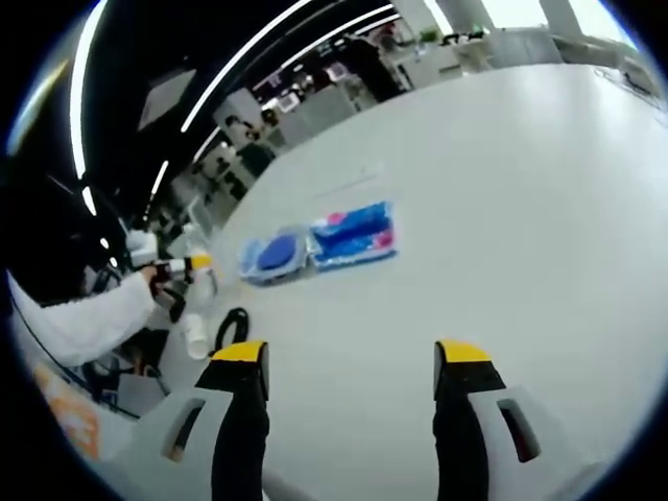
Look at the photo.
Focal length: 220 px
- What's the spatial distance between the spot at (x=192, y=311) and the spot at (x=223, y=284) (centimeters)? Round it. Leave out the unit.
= 18
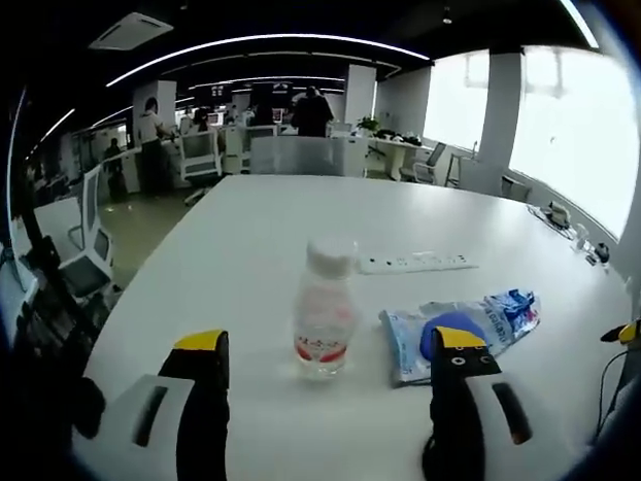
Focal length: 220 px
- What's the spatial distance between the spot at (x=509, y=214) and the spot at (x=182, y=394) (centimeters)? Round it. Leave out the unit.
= 118
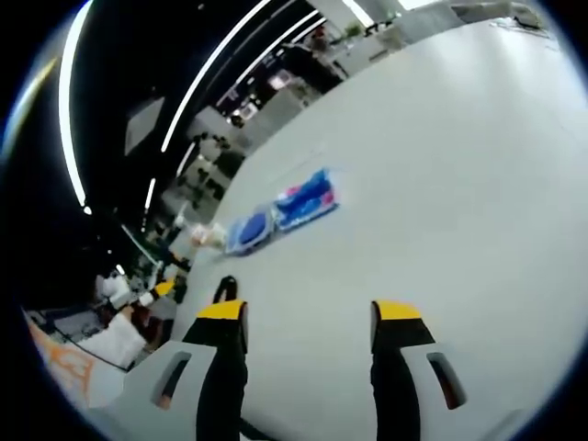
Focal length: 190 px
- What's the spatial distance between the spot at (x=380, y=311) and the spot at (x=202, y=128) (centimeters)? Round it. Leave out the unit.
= 500
